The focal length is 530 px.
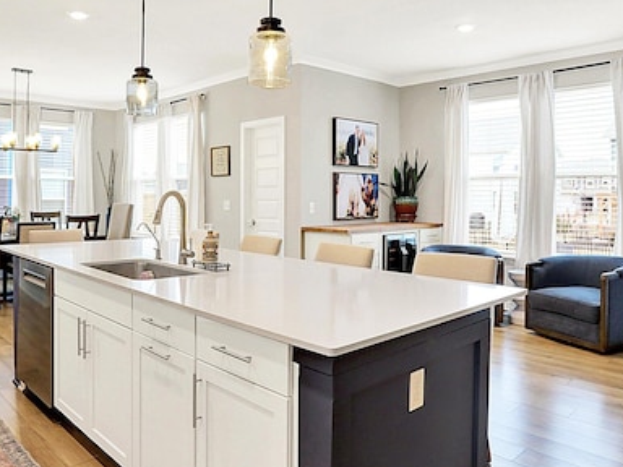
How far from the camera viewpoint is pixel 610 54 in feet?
17.4

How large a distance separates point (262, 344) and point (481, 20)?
153 inches

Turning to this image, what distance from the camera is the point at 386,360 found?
5.50ft

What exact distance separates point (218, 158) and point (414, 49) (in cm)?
267

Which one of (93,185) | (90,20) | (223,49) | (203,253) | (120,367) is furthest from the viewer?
(93,185)

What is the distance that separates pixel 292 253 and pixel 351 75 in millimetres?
2182

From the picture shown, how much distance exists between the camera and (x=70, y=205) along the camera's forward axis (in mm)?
8052

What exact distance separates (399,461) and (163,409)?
34.5 inches

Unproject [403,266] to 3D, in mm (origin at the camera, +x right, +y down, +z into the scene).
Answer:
(996, 353, 6079)

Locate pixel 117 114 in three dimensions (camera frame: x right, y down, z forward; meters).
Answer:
(-3.28, -2.01, 8.50)

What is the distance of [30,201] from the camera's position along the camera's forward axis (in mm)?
7443

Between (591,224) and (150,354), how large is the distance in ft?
15.9

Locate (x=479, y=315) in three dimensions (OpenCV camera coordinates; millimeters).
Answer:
(628, 304, 2122)

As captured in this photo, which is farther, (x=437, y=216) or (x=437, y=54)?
(x=437, y=216)

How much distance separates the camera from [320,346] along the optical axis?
1.40m

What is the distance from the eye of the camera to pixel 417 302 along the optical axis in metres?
2.02

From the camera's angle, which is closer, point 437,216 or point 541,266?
point 541,266

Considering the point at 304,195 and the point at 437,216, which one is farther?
the point at 437,216

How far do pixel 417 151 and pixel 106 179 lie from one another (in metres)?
5.08

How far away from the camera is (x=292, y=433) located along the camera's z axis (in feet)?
5.08

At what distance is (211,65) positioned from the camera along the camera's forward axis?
587 centimetres

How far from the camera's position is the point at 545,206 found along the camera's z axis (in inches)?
225

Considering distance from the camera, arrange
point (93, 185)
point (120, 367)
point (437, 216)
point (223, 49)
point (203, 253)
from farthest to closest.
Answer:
point (93, 185), point (437, 216), point (223, 49), point (203, 253), point (120, 367)
